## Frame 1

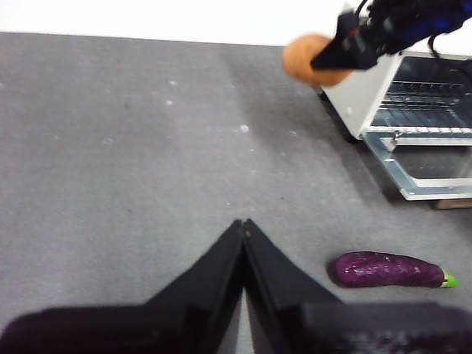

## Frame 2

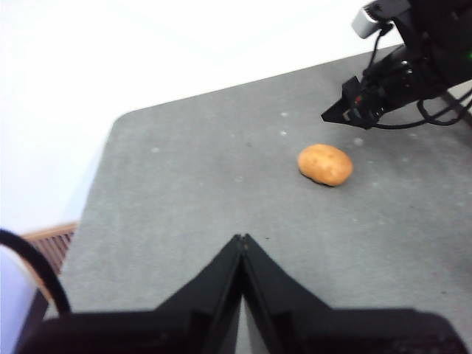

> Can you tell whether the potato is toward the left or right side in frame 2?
Right
